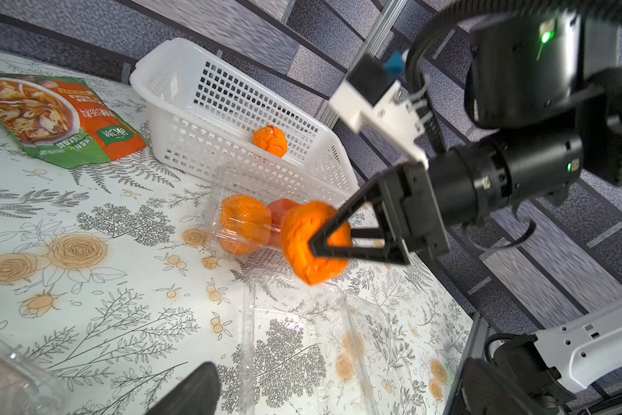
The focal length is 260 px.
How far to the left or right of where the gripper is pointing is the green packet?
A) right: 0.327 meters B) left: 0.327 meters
B) left: 0.327 meters
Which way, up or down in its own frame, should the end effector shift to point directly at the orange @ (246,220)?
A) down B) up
A) down
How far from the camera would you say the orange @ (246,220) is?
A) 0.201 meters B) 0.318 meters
B) 0.318 meters
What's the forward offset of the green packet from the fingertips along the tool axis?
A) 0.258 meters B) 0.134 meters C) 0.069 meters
A) 0.258 meters
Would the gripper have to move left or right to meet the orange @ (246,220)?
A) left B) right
A) left
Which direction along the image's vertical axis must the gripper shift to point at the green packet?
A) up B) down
A) up
